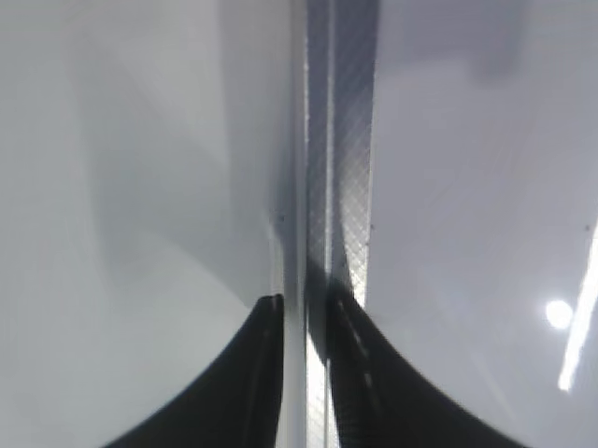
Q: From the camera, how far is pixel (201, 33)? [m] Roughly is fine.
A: Maybe 0.09 meters.
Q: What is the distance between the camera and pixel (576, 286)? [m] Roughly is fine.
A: Estimated at 0.12 meters.
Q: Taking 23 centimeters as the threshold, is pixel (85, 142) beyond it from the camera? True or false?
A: false
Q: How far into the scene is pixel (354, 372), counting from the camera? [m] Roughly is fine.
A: Depth: 0.08 meters.
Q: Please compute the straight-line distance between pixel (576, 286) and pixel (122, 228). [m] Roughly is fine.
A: About 0.12 meters.
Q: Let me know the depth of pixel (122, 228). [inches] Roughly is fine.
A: It's about 4 inches away.
